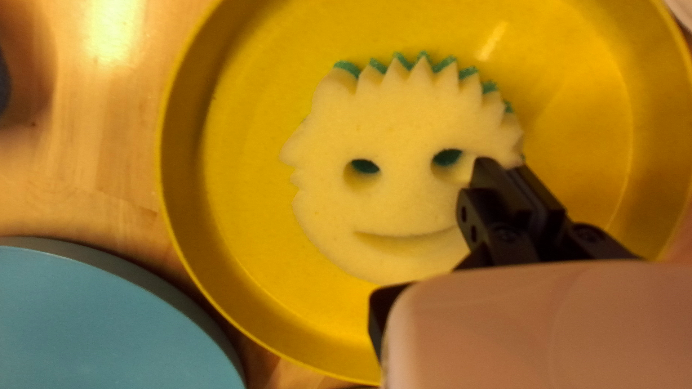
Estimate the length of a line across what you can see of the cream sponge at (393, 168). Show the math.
Real span ≈ 10.0 cm
Opposite edges: (334, 264), (458, 64)
Span in the image = √((458 − 334)² + (264 − 64)²) = 235 px
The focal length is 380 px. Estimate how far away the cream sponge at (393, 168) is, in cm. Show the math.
Distance = focal length × real span ÷ span in the image = 380 × 10.0 ÷ 235 = 16.2 cm
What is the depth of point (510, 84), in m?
0.176
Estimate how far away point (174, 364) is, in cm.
27.6
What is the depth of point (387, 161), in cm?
15.4
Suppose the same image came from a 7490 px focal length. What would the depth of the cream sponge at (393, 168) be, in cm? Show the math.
Distance = focal length × real span ÷ span in the image = 7490 × 10.0 ÷ 235 = 318.7 cm
